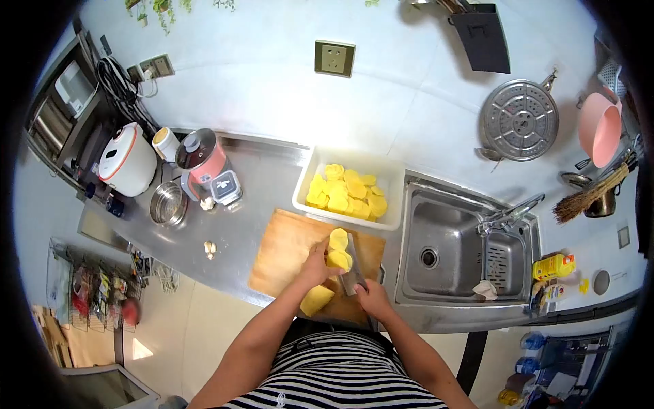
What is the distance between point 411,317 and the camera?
0.554 metres

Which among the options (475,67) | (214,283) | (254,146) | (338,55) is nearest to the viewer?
(475,67)

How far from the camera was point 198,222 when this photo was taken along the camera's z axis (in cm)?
61.8

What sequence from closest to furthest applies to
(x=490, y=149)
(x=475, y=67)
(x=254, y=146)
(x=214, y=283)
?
(x=475, y=67) < (x=490, y=149) < (x=214, y=283) < (x=254, y=146)

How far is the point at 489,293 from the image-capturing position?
608 millimetres

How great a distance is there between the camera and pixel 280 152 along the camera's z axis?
0.728 m

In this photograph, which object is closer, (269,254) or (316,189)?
(269,254)

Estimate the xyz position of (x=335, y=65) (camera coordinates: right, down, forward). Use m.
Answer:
(0.005, -0.307, 0.386)

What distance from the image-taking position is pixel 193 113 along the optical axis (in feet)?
2.187

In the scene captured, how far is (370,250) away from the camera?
1.979 feet

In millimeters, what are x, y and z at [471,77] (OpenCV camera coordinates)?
(306, -283, 322)

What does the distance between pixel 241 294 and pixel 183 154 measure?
0.510 metres

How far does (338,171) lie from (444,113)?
0.385 m

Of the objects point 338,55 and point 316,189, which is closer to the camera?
point 338,55

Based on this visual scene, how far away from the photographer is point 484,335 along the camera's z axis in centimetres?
117.5

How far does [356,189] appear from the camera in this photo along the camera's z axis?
0.658 metres

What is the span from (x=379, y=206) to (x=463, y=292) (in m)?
0.580

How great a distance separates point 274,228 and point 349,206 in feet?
0.762

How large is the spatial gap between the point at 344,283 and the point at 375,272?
104 millimetres

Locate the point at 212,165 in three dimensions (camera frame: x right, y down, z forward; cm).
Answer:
(-41.2, -14.0, 62.3)

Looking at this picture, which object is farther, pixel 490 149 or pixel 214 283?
pixel 214 283

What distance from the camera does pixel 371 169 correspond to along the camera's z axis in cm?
70.7

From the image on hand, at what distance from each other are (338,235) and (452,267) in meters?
0.613
